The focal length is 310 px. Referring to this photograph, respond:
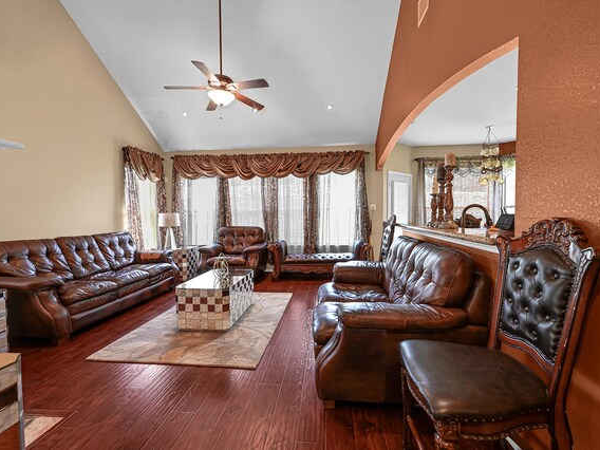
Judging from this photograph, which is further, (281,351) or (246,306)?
(246,306)

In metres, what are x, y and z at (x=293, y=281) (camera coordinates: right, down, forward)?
(-0.12, 0.97, 5.41)

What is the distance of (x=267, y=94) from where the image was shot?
16.4ft

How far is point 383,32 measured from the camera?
3.83m

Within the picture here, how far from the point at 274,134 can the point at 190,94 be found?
62.8 inches

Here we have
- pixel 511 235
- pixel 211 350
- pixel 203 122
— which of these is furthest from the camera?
pixel 203 122

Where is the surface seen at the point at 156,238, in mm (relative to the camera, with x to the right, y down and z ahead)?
(-2835, 262, 6229)

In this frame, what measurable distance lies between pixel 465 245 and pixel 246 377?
187cm

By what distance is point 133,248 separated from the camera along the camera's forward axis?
4.80 metres

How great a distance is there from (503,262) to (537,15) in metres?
1.12

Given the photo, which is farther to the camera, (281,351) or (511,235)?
(281,351)

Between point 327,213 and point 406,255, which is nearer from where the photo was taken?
point 406,255

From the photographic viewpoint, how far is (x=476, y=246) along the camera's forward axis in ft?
6.87

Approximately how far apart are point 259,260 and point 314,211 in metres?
1.55

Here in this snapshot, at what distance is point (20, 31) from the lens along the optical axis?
3.42 metres

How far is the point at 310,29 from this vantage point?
392 cm

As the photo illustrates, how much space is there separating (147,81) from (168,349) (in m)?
4.15

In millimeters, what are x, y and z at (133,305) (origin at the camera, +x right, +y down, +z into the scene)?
(-2083, 1013, 3939)

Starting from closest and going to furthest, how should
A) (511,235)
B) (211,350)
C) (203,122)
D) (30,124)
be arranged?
(511,235), (211,350), (30,124), (203,122)

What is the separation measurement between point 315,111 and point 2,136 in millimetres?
4044

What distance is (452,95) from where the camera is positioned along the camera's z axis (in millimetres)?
4098

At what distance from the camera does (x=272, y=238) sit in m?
6.27

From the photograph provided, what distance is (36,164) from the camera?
3.64 m
